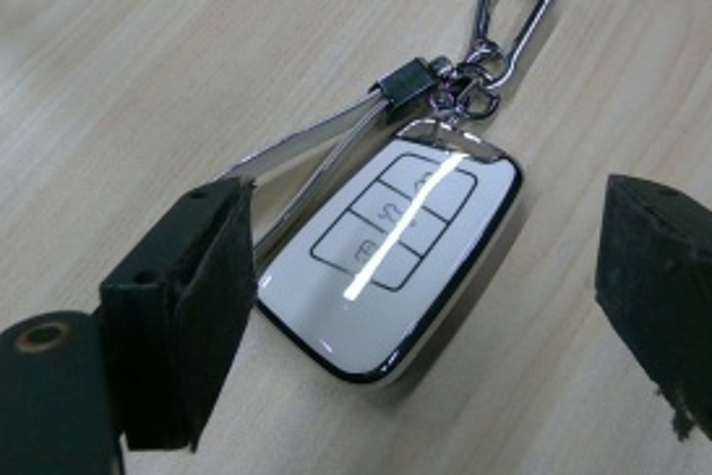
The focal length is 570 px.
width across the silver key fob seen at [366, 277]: 37mm
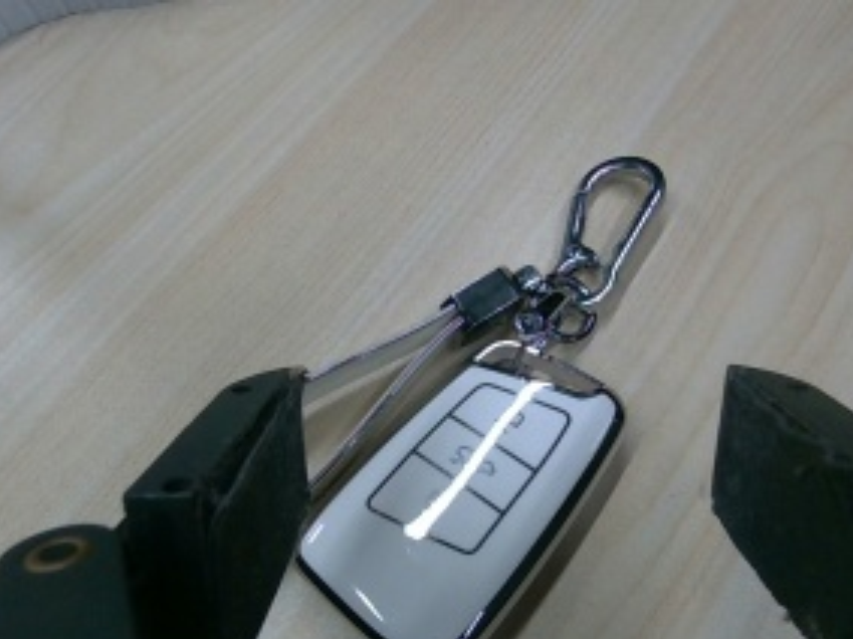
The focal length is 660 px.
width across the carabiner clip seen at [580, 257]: 18mm
